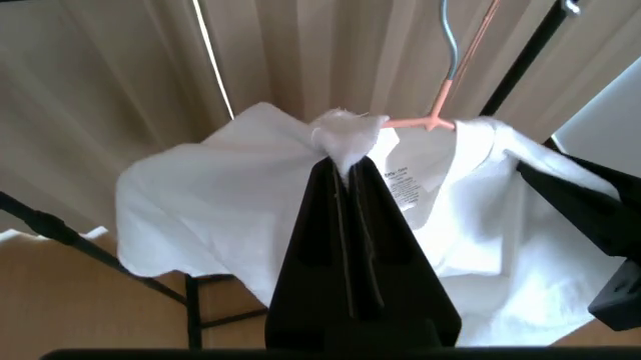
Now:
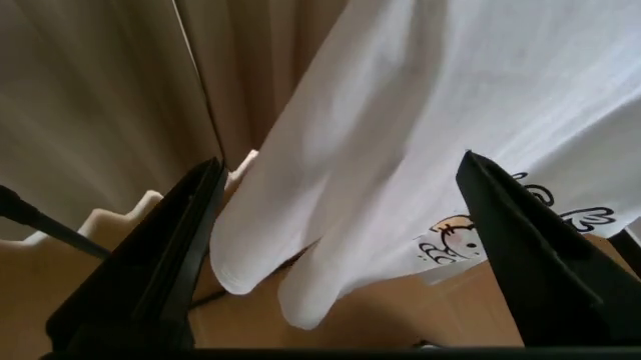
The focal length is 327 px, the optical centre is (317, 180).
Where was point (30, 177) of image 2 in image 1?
[94, 191]
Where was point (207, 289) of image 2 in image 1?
[223, 311]
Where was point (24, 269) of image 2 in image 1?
[80, 264]
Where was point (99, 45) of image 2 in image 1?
[155, 98]
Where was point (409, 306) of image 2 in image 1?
out of view
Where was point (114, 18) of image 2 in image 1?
[168, 79]
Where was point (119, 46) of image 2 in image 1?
[171, 99]
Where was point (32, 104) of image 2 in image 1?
[101, 138]
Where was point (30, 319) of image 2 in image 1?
[76, 308]
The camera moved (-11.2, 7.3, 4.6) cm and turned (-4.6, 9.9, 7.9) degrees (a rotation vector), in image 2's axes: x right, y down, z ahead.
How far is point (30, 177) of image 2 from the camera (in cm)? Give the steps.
Match in image 1: (94, 191)
Lens distortion: small
Without the rotation = (94, 191) rotated by (4.6, -9.9, -7.9) degrees = (3, 204)
Parallax in x = 3 − 30 = -27 px
Pixels from centre = 3 − 317 = -314 px
Depth = (focal length × move right − pixels from centre × move ahead) ÷ parallax = (327 × (-11.2) − (-314) × 4.6) ÷ (-27) = (-3662.4 − (-1444.4)) ÷ (-27) = -2218 ÷ (-27) = 82.1 cm
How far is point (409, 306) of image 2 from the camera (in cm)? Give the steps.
Match in image 1: out of view, so can't triangulate
Estimated depth ≈ 117.5 cm
